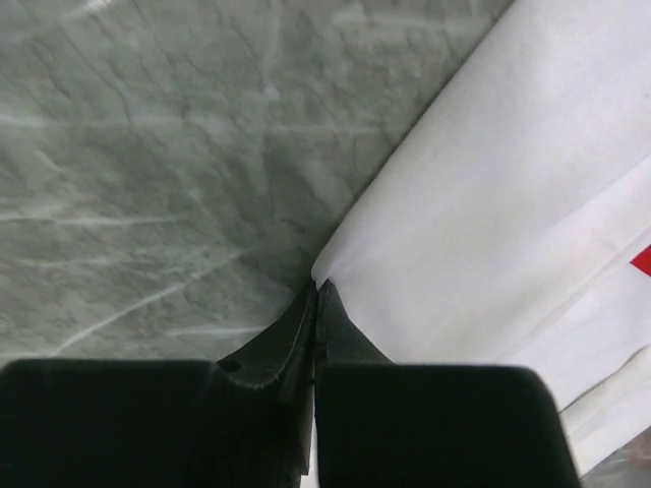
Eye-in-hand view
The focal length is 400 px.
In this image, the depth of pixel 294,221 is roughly 13.2 centimetres.
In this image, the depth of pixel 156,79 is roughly 10.0 centimetres.
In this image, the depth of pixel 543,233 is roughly 15.7 centimetres.
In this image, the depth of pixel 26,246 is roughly 11.7 centimetres.
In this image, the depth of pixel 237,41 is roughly 9.9 centimetres.
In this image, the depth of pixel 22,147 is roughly 10.2 centimetres.
